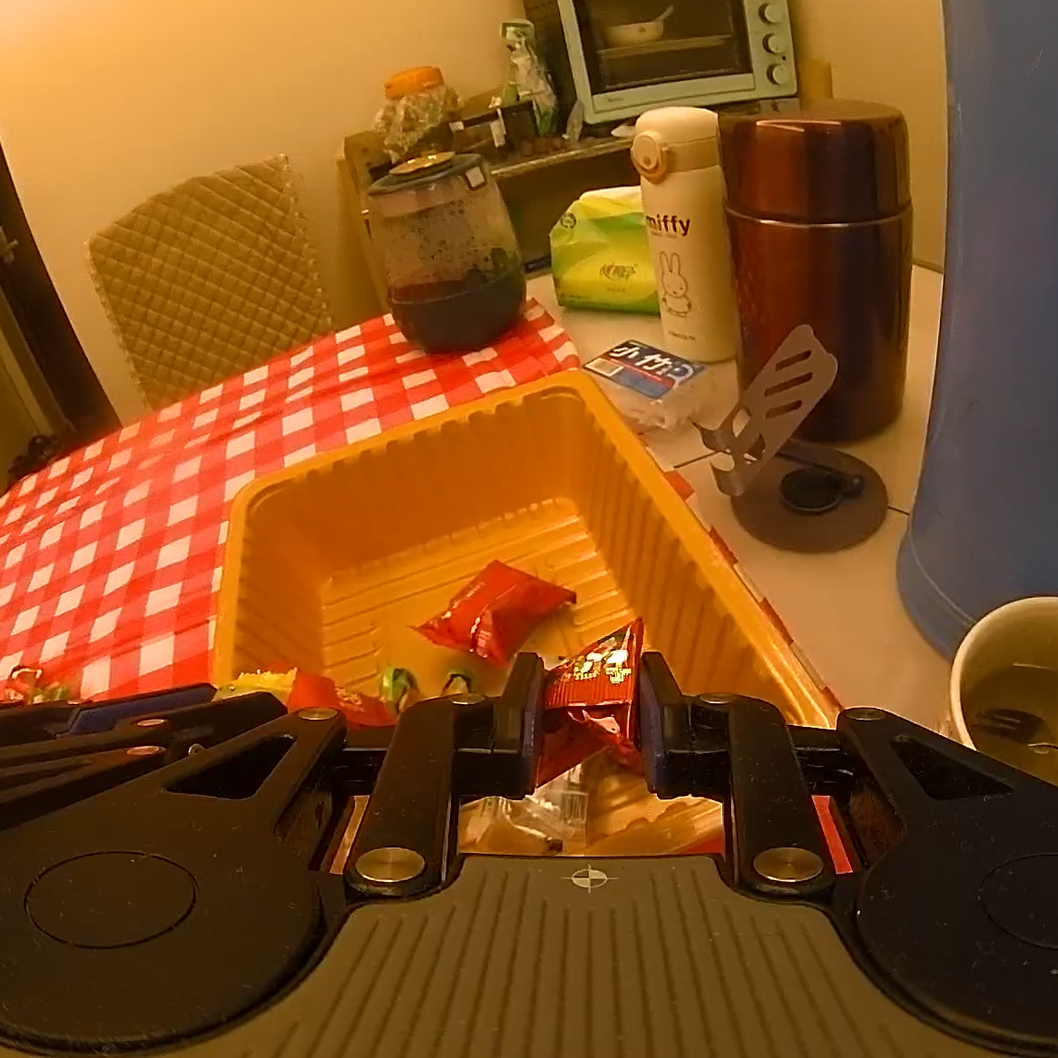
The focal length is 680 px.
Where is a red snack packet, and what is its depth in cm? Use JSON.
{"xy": [501, 605], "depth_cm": 30.5}
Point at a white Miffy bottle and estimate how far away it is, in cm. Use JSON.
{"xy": [672, 151], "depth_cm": 39.8}
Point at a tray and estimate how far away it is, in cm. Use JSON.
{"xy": [345, 548], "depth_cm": 37.8}
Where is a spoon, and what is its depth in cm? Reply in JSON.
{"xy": [1021, 728], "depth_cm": 20.2}
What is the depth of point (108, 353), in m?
1.255
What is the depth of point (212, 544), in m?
0.434
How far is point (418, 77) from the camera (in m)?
1.065
